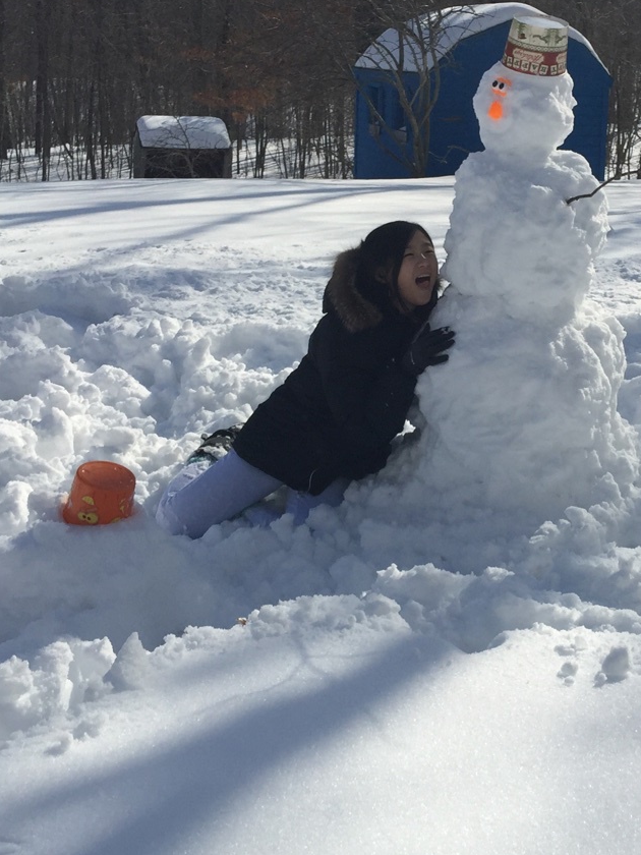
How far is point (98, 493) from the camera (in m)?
3.248
